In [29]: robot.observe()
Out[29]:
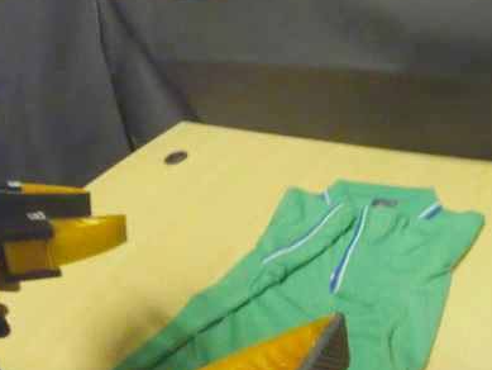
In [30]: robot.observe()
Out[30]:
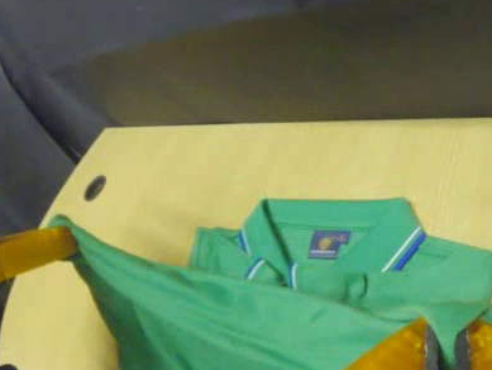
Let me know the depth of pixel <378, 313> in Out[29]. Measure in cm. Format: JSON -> {"result_cm": 38.6}
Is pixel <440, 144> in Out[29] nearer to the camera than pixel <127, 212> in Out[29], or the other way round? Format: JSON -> {"result": "pixel <440, 144> in Out[29]"}
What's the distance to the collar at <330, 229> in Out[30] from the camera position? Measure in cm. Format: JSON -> {"result_cm": 34.2}
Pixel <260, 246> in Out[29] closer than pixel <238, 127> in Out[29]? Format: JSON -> {"result": true}
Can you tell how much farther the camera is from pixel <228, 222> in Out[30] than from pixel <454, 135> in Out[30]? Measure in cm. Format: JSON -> {"result_cm": 8.7}
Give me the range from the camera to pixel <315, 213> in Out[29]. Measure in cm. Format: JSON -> {"result_cm": 56.5}
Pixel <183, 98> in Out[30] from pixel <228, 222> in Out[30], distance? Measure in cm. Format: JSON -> {"result_cm": 20.2}
